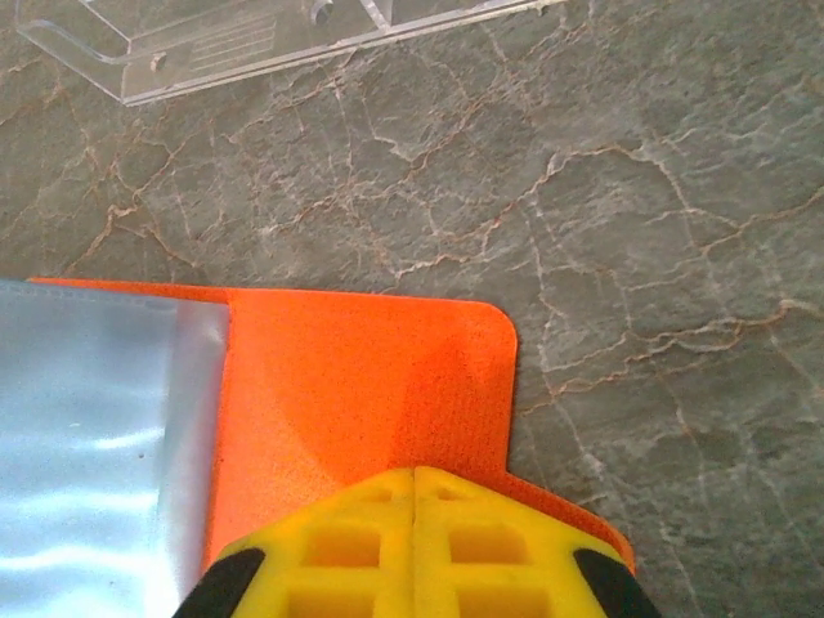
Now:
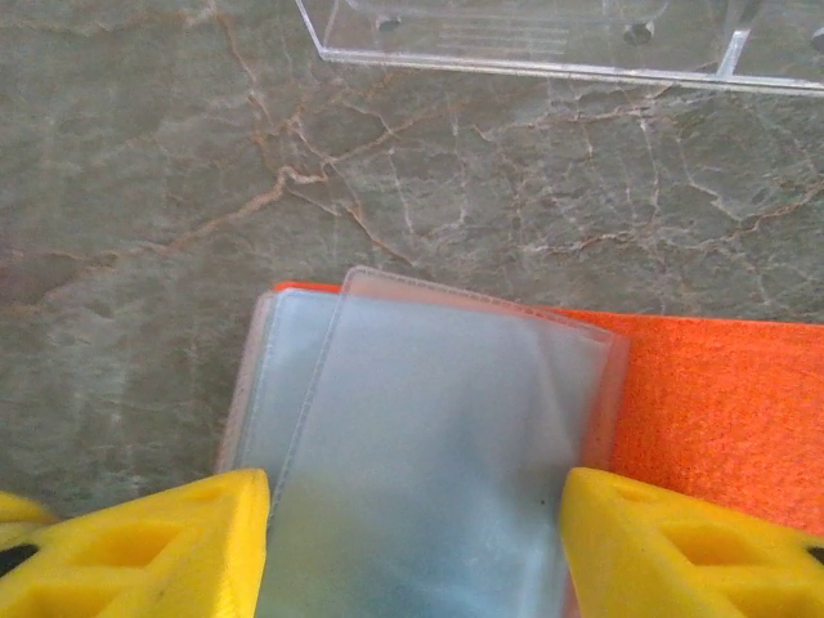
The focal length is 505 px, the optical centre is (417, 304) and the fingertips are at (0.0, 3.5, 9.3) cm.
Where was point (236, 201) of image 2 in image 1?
[85, 243]
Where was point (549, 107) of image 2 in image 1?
[272, 99]
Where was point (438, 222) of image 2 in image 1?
[206, 224]
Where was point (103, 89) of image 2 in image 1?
[4, 174]
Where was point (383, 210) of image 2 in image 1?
[171, 225]
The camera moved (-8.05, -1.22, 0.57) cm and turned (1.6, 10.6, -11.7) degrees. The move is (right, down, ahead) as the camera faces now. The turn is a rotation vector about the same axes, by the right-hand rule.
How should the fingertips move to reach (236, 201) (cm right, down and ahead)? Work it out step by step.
Same point in image 1: (85, 243)
Lens distortion: small
Without the rotation = (85, 243) rotated by (-1.6, -10.6, 11.7) degrees = (-44, 163)
Parallax in x = -44 - 236 = -280 px
Pixels from centre = -44 - 417 = -461 px
Depth = (focal length * move right - pixels from centre * move ahead) / parallax = (505 * (-8.05) - (-461) * 0.57) / (-280) = (-4065.25 - (-262.77)) / (-280) = -3802.48 / (-280) = 13.6 cm
Right of the camera = (x - centre x) * depth / focal length = (236 - 417) * 13.6 / 505 = -4.9 cm
Down from the camera = (y - centre y) * depth / focal length = (201 - 304) * 13.6 / 505 = -2.8 cm
From the fingertips = (right, down, depth) - fingertips = (-4.9, -2.8, 13.6) - (0.0, 3.5, 9.3) = (-4.9, -6.3, 4.3) cm
Between the fingers? no
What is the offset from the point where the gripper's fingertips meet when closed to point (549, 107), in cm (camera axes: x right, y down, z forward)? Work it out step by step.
Same point in image 1: (272, 99)
Lens distortion: small
Without the rotation = (272, 99) rotated by (-1.6, -10.6, 11.7) degrees = (214, 66)
Parallax in x = 214 - 549 = -335 px
Pixels from centre = 214 - 417 = -203 px
Depth = (focal length * move right - pixels from centre * move ahead) / parallax = (505 * (-8.05) - (-203) * 0.57) / (-335) = (-4065.25 - (-115.71)) / (-335) = -3949.54 / (-335) = 11.8 cm
Right of the camera = (x - centre x) * depth / focal length = (549 - 417) * 11.8 / 505 = 3.1 cm
Down from the camera = (y - centre y) * depth / focal length = (107 - 304) * 11.8 / 505 = -4.6 cm
From the fingertips = (right, down, depth) - fingertips = (3.1, -4.6, 11.8) - (0.0, 3.5, 9.3) = (3.1, -8.1, 2.5) cm
Between the fingers? no
